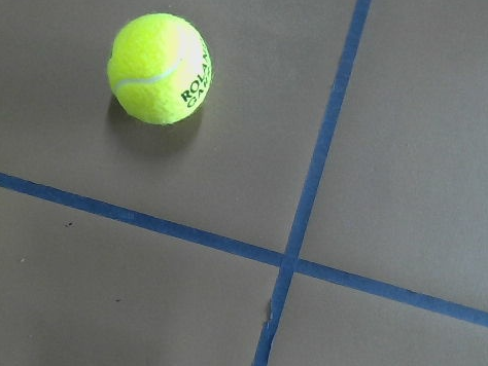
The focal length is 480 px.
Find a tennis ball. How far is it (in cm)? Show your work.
Location: (160, 62)
Opposite edges: (159, 13), (159, 123)
Size in pixels = 123 - 13 = 110 px
Real size ≈ 6.6 cm
Distance = focal length · real size / size in pixels = 480 · 6.6 / 110 = 28.8 cm
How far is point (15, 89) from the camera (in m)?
0.35
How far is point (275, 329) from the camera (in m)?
0.34
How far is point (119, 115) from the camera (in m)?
0.35
